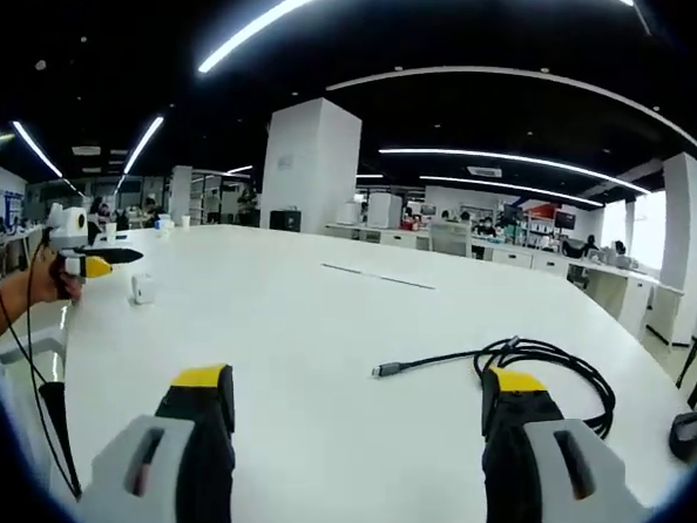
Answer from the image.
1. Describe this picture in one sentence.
A wide-angle view over a large white table in an office, with two gripper jaws in front, a coiled black cord on the right and a hand holding a device on the left.
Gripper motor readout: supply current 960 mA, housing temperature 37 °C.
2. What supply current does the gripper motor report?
960 mA
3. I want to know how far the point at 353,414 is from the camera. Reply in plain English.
In this image, the depth of the point at 353,414 is roughly 0.5 ft.
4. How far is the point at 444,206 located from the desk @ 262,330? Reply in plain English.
Measured point to point, the point at 444,206 and the desk @ 262,330 are 19.5 ft apart.
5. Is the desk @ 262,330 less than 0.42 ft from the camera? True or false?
False
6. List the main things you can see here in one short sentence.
There is a white table, a coiled black cable, a thin stick-like object, a small white block, a hand with a gripper-like device, pillars, ceiling lights and desks in the background.
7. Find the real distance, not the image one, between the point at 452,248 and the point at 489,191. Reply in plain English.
The segment joining the point at 452,248 and the point at 489,191 has a length of 13.6 ft.
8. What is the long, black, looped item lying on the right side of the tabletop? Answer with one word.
Cable
